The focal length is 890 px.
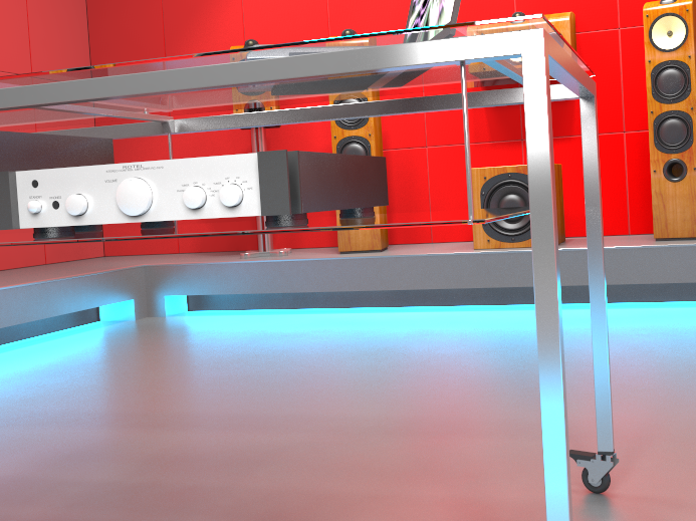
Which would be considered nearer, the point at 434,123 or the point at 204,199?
the point at 204,199

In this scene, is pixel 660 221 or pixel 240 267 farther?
pixel 240 267

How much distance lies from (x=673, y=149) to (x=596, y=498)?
2.55 metres

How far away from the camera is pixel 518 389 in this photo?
2247 millimetres

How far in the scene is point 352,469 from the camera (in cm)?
170

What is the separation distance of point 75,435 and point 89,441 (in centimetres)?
8

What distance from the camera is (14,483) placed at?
1.78 meters

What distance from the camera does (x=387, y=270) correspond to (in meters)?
3.87

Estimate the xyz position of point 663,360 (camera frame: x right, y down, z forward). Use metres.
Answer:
(0.89, 0.28, 2.47)

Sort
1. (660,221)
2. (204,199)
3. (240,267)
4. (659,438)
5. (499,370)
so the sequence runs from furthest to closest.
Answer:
(240,267) > (660,221) > (499,370) > (659,438) > (204,199)

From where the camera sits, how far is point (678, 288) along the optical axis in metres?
3.63

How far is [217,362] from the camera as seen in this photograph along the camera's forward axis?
2.95 meters

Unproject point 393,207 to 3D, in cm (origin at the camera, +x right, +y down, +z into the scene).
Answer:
(24, -28, 467)

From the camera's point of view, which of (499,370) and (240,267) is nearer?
(499,370)

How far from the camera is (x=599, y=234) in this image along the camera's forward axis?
55.3 inches

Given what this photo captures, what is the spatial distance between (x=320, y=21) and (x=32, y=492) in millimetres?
3484

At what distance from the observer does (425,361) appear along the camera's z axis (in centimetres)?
271

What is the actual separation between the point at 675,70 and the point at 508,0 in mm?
1065

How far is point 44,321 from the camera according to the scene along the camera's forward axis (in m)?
3.97

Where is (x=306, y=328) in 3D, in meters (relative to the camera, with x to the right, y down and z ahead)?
(-0.16, 0.27, 3.59)

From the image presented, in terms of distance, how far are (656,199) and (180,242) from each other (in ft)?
8.83

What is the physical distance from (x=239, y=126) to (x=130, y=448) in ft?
2.58

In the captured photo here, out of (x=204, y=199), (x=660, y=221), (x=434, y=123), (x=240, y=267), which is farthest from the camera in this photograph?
(x=434, y=123)
